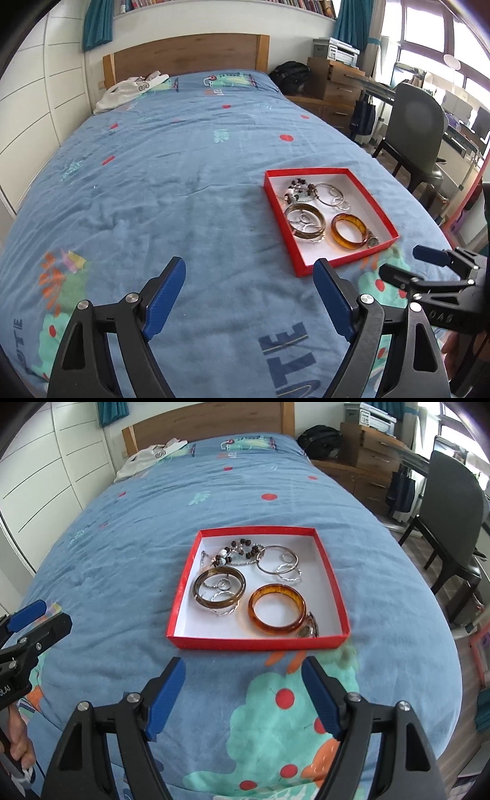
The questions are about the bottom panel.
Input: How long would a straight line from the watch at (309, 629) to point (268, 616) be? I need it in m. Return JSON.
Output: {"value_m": 0.058}
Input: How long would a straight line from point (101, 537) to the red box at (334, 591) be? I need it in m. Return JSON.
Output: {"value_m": 0.613}
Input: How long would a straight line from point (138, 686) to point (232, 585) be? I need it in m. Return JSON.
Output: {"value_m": 0.193}
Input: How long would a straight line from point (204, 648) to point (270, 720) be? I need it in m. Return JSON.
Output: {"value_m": 0.111}
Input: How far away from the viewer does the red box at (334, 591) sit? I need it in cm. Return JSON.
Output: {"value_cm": 22.7}
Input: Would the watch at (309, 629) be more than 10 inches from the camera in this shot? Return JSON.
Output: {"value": false}
